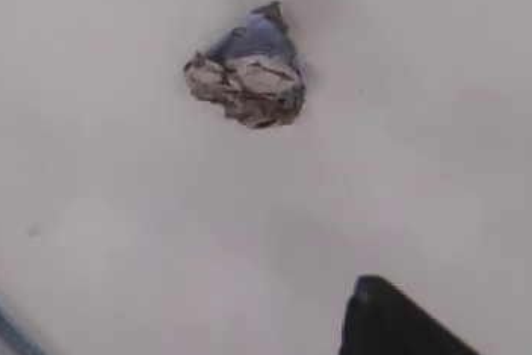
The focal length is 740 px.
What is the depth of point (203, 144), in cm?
24.2
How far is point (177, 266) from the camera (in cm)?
24.9
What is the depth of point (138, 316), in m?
0.255
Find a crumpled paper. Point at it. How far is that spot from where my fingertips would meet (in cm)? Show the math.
Where the fingertips would meet: pixel (158, 301), depth ≈ 12.1 cm
Crumpled paper: pixel (248, 73), depth ≈ 21.6 cm
Ahead = object depth - fingertip depth = 21.6 - 12.1 = 9.5 cm
Right of the fingertips ≈ 2.5 cm
Down from the fingertips ≈ -4.7 cm
Distance = sqrt(ahead^2 + right^2 + down^2) = sqrt(9.5^2 + 2.5^2 + (-4.7)^2) = 10.9 cm
